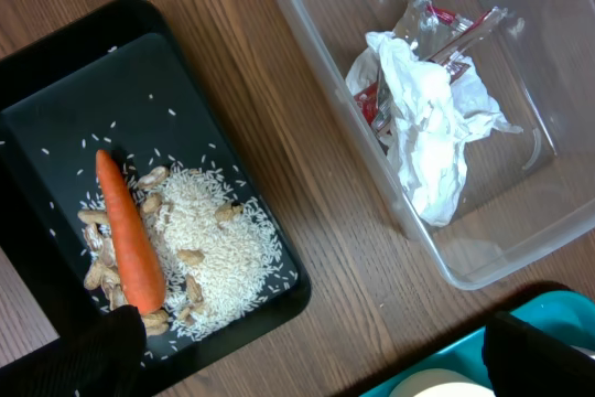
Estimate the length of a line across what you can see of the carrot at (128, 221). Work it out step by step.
True size ≈ 12.3 cm
Opposite edges: (115, 163), (150, 312)
Size in the image = √((150 − 115)² + (312 − 163)²) = 153 px
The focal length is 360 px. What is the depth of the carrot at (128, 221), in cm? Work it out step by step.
Depth = focal length × true size / size in the image = 360 × 12.3 / 153 = 28.9 cm
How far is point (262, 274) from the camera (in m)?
0.310
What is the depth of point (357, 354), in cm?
32.6
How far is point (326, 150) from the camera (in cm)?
31.1
